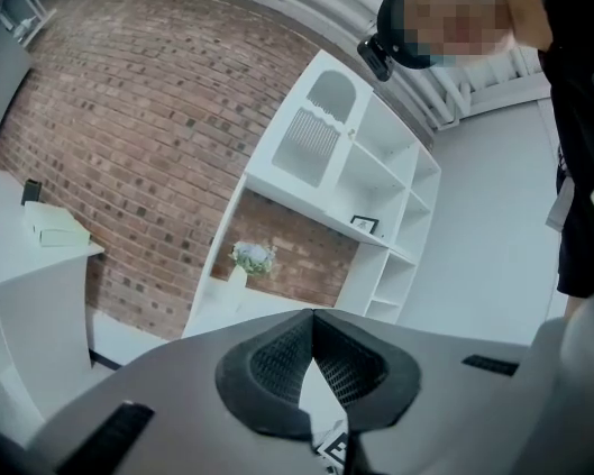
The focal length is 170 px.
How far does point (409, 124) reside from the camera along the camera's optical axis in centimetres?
111.0

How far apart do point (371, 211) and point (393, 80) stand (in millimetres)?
1208

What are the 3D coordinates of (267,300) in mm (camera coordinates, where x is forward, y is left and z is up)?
(808, 144, -308)

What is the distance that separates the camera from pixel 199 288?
496mm

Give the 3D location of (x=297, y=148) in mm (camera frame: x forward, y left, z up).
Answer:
(527, 4, 299)

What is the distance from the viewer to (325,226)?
0.953 meters

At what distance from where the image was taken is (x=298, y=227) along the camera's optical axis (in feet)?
2.950

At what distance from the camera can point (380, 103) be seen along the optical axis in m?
0.631

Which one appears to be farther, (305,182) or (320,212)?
(320,212)

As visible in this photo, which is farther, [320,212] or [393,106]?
[393,106]

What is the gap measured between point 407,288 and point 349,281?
0.340 meters

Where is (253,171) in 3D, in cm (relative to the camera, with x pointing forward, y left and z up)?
(48.8, 13.6, 20.0)

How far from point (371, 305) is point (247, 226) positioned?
89.6 centimetres

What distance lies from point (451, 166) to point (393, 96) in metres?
0.804

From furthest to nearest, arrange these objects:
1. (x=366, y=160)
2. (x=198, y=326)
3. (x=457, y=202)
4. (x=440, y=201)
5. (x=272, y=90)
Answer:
(x=440, y=201) > (x=457, y=202) > (x=272, y=90) > (x=366, y=160) > (x=198, y=326)

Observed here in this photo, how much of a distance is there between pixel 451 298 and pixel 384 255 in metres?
0.712

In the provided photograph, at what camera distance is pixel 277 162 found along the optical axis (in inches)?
20.17

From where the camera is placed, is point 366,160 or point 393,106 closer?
point 366,160

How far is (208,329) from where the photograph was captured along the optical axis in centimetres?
49.4

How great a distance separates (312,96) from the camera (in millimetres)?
511

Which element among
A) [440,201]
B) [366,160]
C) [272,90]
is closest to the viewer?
[366,160]

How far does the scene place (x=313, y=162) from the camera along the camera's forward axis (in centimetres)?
55.1

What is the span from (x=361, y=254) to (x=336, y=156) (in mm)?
568
